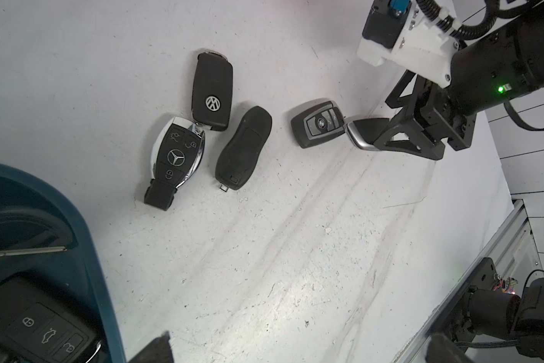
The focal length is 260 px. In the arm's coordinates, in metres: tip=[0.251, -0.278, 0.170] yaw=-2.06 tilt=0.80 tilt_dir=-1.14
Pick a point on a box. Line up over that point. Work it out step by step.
Box: pixel (95, 264)
Where the gripper would land: (202, 285)
Error right in the image: about -0.069 m
Error up in the image: about 0.026 m
Image right, in the arm's axes = (cos(yaw), sin(yaw)) = (cos(-2.06), sin(-2.06)) = (-0.470, -0.883)
Image up, in the arm's axes = (-sin(yaw), cos(yaw)) = (0.883, -0.470)
Move = error right * image right + error up * image up = -0.069 * (-0.470, -0.883) + 0.026 * (0.883, -0.470) = (0.055, 0.049) m
New position = tip + move = (0.251, -0.278) + (0.055, 0.049) = (0.306, -0.229) m
Length of the move = sqrt(0.055^2 + 0.049^2) = 0.074 m
Already lined up (within 0.02 m)? 0.074 >= 0.02, so no
